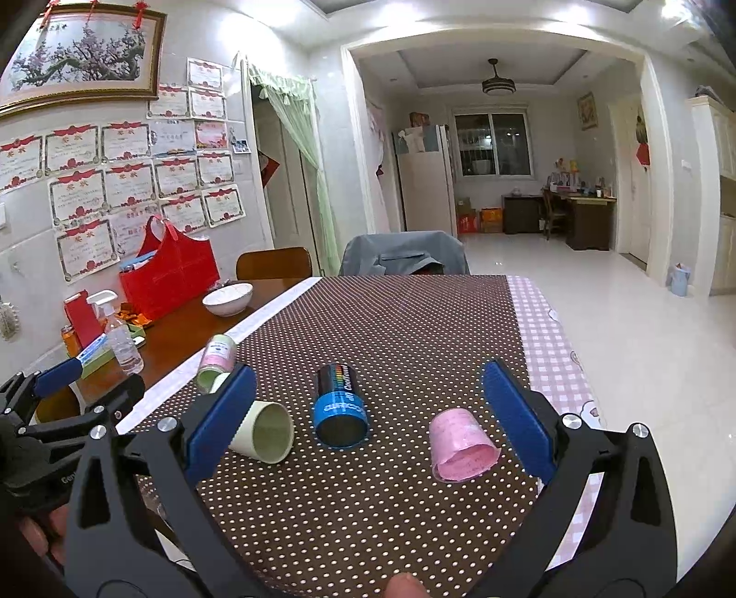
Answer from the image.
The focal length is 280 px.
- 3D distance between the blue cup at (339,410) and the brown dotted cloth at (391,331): 1.0 feet
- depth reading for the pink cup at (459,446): 0.8 feet
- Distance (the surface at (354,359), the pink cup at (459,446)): 1.0 feet
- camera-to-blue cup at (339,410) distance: 1.0 feet
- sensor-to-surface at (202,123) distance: 3.8 feet
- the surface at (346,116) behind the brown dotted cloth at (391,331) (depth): 5.5 feet
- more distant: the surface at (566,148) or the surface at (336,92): The surface at (566,148)
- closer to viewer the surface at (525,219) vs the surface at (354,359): The surface at (354,359)
